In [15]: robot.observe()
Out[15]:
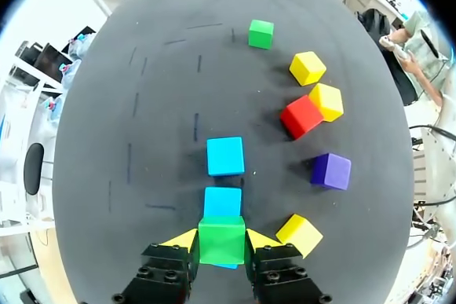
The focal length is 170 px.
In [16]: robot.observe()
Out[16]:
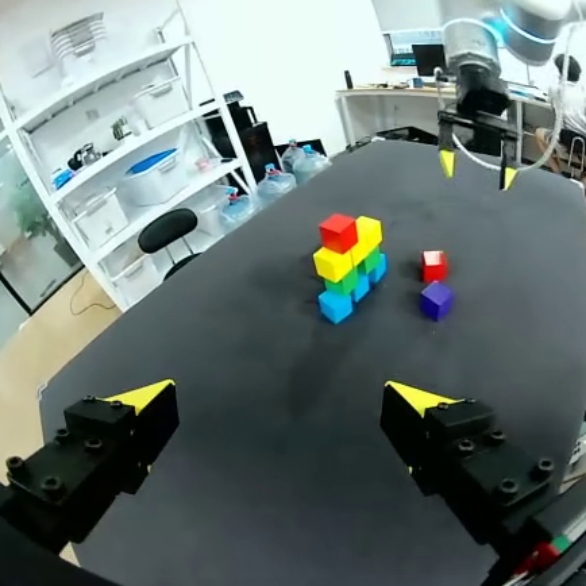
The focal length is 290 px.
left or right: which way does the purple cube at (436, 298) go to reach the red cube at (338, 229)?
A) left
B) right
A) left
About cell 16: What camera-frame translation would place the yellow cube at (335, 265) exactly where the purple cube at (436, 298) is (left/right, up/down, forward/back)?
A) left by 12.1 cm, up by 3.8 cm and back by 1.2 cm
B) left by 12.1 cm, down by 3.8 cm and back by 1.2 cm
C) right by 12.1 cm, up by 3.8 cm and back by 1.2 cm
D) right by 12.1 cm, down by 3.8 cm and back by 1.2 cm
D) right by 12.1 cm, down by 3.8 cm and back by 1.2 cm
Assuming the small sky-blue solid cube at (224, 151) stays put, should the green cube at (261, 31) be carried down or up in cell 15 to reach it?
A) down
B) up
A) down
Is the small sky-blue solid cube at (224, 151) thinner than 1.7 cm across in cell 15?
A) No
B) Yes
A) No
